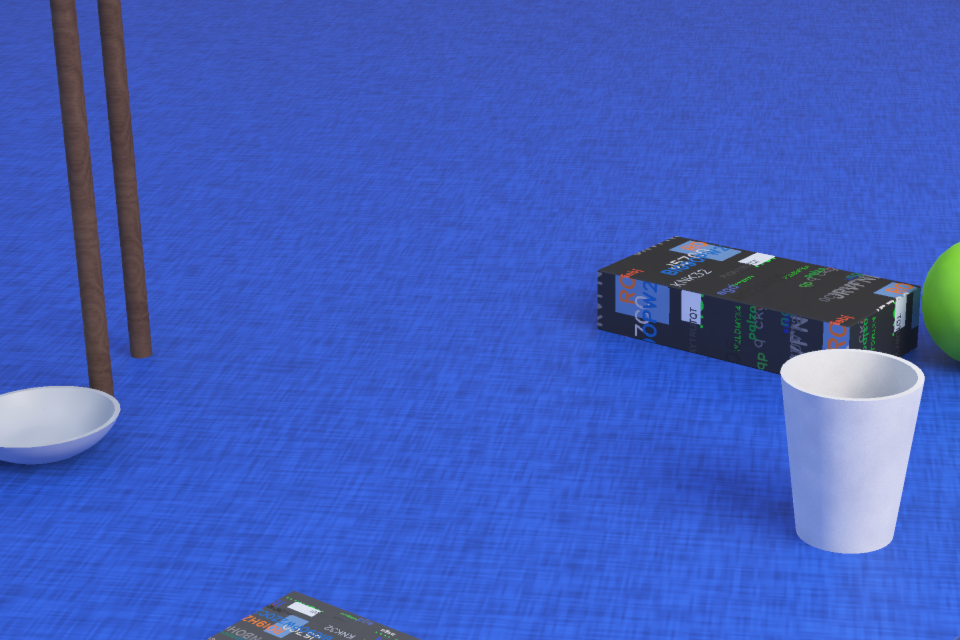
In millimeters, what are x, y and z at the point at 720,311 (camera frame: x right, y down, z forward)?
(145, -5, 1110)

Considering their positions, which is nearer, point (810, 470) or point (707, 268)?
point (810, 470)

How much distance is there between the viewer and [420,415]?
1.050 meters

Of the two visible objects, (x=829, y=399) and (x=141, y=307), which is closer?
(x=829, y=399)

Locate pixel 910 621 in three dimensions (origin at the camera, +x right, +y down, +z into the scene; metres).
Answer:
(0.191, 0.134, 0.816)

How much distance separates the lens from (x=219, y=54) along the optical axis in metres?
2.029

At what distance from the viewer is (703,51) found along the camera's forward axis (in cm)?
198.3

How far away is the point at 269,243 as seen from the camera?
1367mm

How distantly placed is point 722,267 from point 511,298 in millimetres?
154

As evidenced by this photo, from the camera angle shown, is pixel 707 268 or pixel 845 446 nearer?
pixel 845 446

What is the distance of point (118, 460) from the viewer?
1.001 metres

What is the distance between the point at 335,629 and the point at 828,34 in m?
1.412

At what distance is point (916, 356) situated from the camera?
1.119 metres

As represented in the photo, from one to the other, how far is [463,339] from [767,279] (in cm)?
19.4

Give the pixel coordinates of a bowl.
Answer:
(53,422)

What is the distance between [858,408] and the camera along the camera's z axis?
842 mm

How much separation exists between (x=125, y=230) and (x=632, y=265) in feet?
1.041

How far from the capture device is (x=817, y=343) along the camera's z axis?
1072 mm
